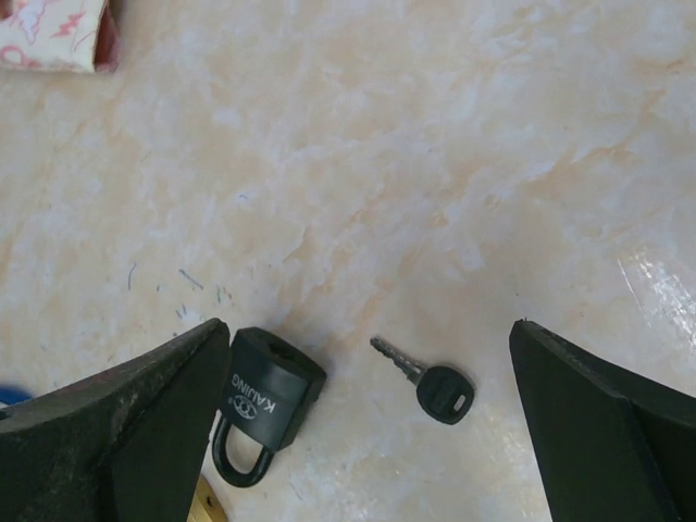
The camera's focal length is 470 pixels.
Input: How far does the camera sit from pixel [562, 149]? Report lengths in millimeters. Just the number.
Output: 226
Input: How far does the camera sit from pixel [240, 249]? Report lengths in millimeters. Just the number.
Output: 306
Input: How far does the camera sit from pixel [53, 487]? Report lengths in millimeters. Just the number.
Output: 71
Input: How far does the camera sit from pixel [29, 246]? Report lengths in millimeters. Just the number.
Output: 397
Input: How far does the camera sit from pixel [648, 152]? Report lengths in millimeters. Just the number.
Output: 209
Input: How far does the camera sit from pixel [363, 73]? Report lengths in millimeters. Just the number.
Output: 279
